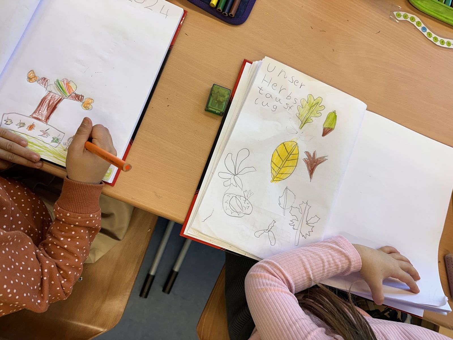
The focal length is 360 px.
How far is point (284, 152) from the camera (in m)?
0.591
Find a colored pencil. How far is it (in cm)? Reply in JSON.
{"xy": [108, 157], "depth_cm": 47.1}
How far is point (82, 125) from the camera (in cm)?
51.9
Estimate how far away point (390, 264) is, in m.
0.593
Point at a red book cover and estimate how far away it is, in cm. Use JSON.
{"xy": [209, 159], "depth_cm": 57.2}
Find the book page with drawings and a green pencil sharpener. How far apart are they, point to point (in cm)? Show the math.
Book page with drawings: at (280, 163), depth: about 58.9 cm
Green pencil sharpener: at (218, 100), depth: about 57.2 cm
Offset in the image plane: about 14.2 cm
Depth offset = 58.9 - 57.2 = 1.7 cm
Straight-line distance = sqrt(offset in the image plane^2 + depth offset^2) = sqrt(14.2^2 + 1.7^2) = 14.3 cm
